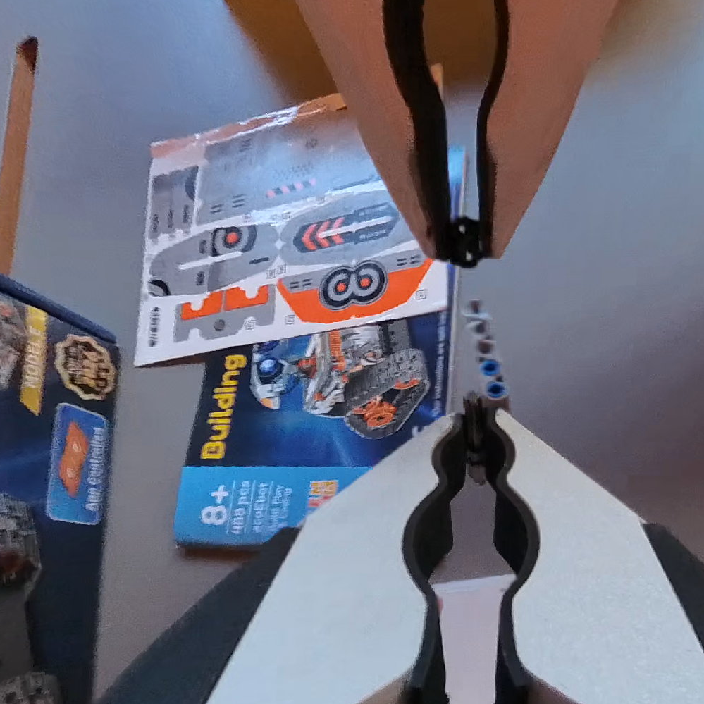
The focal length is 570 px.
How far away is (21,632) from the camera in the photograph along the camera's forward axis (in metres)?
0.242

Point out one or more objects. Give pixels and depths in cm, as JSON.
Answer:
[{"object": "small black bush", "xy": [464, 240], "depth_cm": 12.3}, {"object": "thin black rod", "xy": [471, 437], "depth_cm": 12.7}, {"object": "sticker sheet", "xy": [272, 247], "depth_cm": 30.7}, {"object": "blue booklet", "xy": [287, 430], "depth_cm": 26.2}]

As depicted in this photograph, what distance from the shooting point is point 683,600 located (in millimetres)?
67

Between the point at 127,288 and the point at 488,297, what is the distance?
199 millimetres

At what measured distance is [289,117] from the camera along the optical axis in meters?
0.338

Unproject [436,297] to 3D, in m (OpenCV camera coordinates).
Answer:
(0.040, -0.021, 0.253)

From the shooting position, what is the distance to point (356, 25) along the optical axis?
107 millimetres

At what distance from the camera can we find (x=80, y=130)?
414mm

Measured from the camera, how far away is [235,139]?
1.151ft

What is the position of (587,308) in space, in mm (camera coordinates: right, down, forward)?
(96, -17, 221)

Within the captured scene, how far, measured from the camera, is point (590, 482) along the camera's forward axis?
9.6 cm

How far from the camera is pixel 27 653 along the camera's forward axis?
0.241 metres
